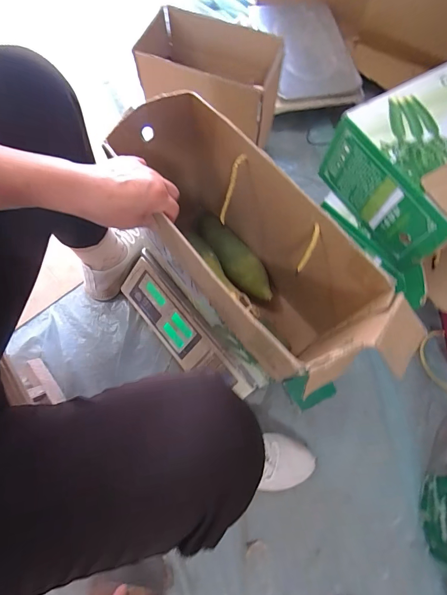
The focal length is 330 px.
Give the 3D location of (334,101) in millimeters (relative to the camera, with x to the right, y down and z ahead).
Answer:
(289, -511, 859)

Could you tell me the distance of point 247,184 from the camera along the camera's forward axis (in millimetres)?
476

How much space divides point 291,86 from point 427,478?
2.974 feet

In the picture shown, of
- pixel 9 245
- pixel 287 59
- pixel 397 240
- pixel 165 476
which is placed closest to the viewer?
pixel 165 476

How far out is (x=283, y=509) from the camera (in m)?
0.612

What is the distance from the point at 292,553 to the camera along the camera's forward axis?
1.901 feet

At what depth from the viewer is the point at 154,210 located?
36.0 cm

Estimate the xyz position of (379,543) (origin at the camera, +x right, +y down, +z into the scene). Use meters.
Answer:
(0.278, 0.438, 0.588)

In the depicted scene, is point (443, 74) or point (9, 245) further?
point (443, 74)

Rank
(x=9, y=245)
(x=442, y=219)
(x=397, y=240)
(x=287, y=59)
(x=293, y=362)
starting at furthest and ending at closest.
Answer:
(x=287, y=59) → (x=397, y=240) → (x=442, y=219) → (x=9, y=245) → (x=293, y=362)

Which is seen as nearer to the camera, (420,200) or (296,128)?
(420,200)

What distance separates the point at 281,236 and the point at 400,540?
22.71 inches

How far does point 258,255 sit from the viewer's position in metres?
0.581

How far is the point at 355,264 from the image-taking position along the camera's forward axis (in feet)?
1.248

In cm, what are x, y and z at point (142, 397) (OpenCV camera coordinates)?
(-6.5, 8.1, 26.7)

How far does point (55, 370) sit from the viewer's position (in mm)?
659

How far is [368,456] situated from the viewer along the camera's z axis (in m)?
0.634

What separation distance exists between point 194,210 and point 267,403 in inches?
15.78

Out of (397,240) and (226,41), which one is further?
(226,41)

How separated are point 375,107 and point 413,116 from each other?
0.199ft

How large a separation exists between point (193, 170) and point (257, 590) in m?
0.699

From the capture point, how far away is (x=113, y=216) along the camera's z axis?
1.124ft

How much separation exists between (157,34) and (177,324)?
62.5 centimetres
